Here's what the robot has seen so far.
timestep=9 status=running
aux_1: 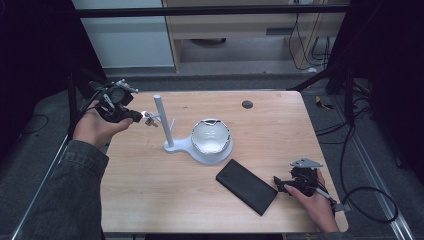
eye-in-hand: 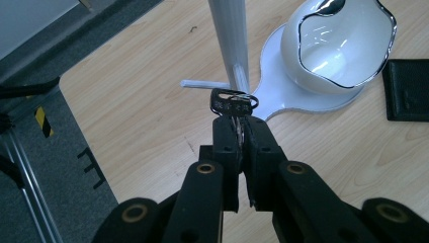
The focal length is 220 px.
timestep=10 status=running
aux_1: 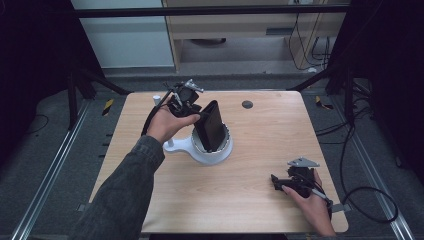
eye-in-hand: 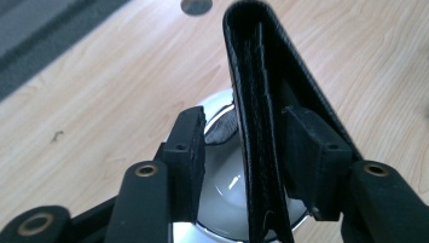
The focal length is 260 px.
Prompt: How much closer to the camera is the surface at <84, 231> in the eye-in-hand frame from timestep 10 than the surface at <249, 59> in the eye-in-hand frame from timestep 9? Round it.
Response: 31 cm

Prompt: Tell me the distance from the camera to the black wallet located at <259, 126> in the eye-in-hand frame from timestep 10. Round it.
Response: 10 cm

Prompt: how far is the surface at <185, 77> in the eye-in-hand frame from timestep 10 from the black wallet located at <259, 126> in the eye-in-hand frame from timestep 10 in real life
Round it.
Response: 26 cm

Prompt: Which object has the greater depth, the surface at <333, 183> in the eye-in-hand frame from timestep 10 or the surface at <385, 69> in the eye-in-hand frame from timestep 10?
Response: The surface at <385, 69> in the eye-in-hand frame from timestep 10

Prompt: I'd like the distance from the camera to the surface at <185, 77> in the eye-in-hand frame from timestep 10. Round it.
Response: 34 cm

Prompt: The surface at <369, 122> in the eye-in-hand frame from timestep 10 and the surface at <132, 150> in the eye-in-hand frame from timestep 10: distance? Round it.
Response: 29 cm

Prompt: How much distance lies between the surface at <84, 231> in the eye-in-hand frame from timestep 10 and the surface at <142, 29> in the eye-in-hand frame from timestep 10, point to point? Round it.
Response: 36 cm

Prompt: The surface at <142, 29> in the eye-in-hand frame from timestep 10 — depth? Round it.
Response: 38 cm

